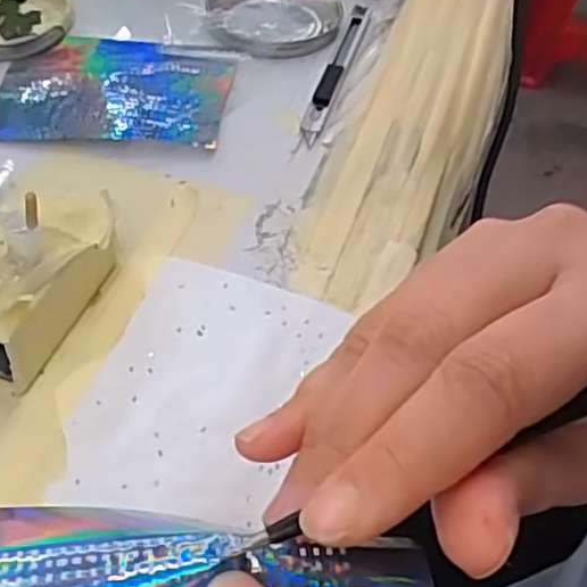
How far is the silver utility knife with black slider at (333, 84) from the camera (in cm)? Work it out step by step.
Edge pixels: (363, 6), (305, 141)
Physical span ≈ 8.1 cm
Apparent span = sqrt((363 - 305)^2 + (141 - 6)^2) = 147 px
Focal length ≈ 750 px
Depth = focal length * physical span / apparent span = 750 * 8.1 / 147 = 41.3 cm
